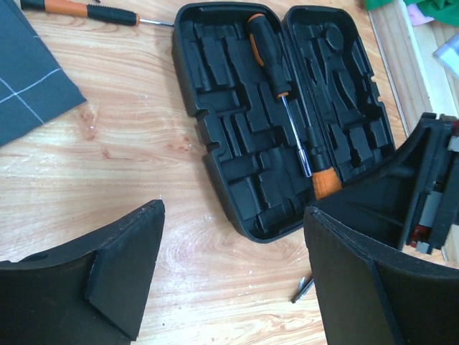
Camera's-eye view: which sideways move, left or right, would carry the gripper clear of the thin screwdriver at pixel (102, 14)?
right
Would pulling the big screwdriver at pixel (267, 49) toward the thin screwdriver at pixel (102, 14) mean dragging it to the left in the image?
yes
